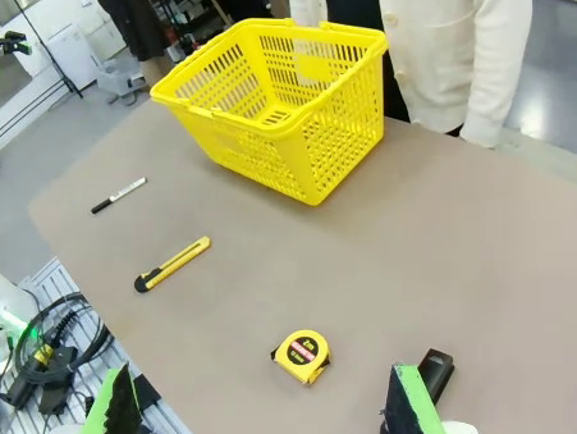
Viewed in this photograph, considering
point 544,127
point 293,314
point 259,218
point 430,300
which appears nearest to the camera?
point 430,300

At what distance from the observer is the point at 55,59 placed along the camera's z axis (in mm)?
3875

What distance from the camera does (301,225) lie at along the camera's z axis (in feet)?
2.304

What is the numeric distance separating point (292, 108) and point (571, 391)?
70.5 cm

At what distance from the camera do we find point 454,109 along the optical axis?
79.1cm

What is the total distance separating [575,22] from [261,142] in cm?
279.1

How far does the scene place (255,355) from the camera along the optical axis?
0.576m

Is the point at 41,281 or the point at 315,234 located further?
the point at 41,281

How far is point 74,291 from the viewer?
97.5cm

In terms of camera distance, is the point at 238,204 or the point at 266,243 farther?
the point at 238,204

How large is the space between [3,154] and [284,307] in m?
4.191

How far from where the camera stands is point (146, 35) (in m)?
2.290

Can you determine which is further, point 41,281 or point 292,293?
point 41,281

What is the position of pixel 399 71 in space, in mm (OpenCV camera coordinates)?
(197, -254, 770)

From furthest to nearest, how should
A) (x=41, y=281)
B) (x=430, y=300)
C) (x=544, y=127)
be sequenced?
1. (x=544, y=127)
2. (x=41, y=281)
3. (x=430, y=300)

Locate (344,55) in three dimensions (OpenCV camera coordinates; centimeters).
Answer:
(9.5, -26.5, 73.0)

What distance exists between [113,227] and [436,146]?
613mm

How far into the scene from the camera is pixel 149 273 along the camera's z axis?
72.5 cm

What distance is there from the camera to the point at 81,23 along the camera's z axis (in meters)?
4.001

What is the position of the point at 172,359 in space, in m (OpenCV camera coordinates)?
(-0.160, 0.197, 0.609)

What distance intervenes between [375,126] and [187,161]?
398 mm

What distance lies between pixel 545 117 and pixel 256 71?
1652 mm

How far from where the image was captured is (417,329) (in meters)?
0.531
